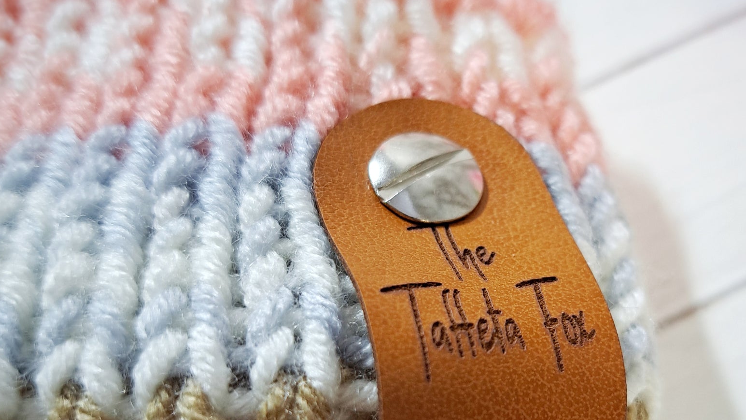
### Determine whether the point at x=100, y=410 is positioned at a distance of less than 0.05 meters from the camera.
no

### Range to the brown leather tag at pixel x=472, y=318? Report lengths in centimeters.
Somewhere near 12 centimeters.

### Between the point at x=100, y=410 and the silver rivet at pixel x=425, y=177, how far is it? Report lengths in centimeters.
That's roughly 4 centimeters.

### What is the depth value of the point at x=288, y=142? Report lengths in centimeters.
Roughly 13 centimeters.

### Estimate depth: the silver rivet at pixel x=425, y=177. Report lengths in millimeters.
About 126 millimeters from the camera.

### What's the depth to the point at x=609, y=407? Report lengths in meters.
0.12 meters from the camera.

